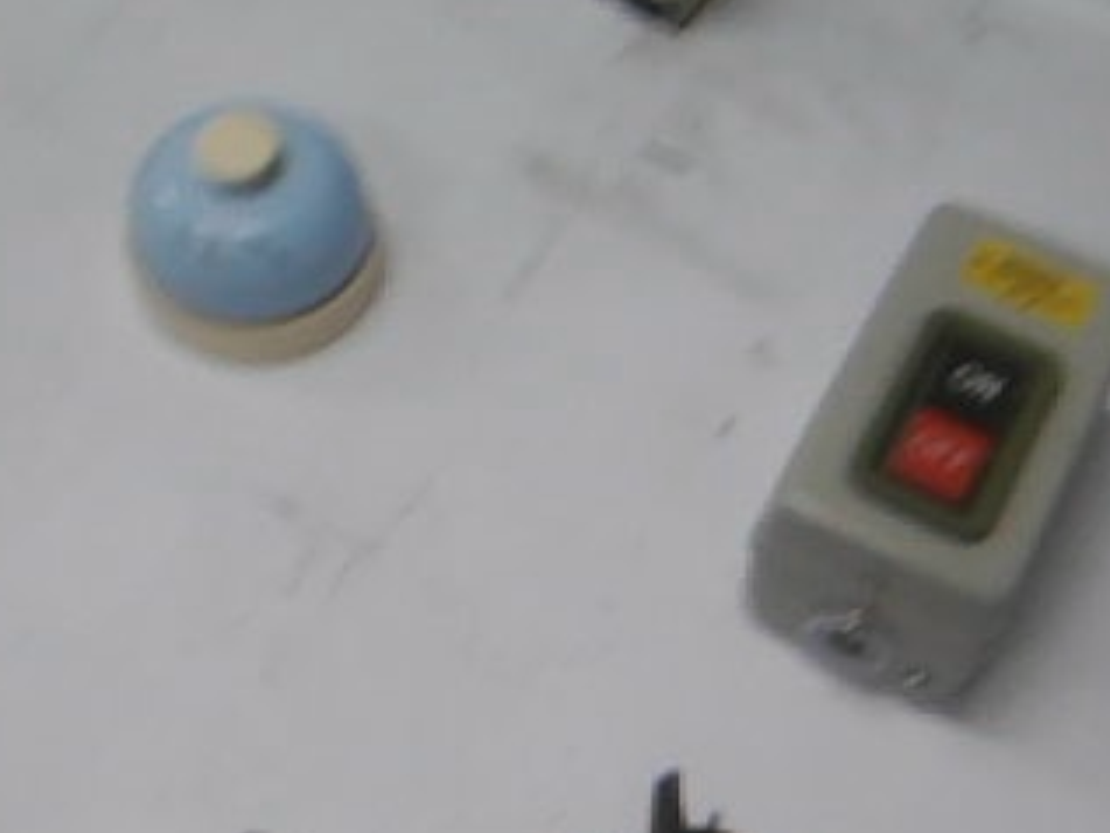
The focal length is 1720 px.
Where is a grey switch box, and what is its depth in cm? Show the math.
Position in the image: (922, 481)
Edge pixels: (839, 665), (1038, 240)
Size in the image = sqrt((1038 - 839)**2 + (665 - 240)**2) = 469 px
Actual size ~ 10.8 cm
Distance = focal length * actual size / size in the image = 1720 * 10.8 / 469 = 39.6 cm
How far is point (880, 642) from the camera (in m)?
0.378
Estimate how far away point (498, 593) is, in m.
0.400
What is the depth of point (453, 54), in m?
0.484
